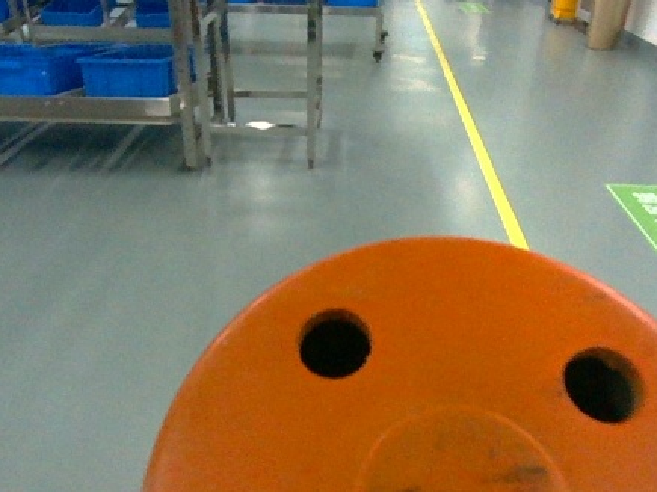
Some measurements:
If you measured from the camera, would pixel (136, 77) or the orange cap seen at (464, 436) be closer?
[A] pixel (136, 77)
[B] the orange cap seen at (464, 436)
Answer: B
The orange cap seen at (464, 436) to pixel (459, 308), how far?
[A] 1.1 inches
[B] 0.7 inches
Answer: B
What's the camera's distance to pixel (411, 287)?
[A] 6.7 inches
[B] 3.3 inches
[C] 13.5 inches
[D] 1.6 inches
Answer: B
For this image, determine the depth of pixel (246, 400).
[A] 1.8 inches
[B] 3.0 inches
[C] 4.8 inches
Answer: B
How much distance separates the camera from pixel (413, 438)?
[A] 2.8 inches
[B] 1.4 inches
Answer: A
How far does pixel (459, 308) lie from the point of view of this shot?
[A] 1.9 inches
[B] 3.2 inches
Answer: B
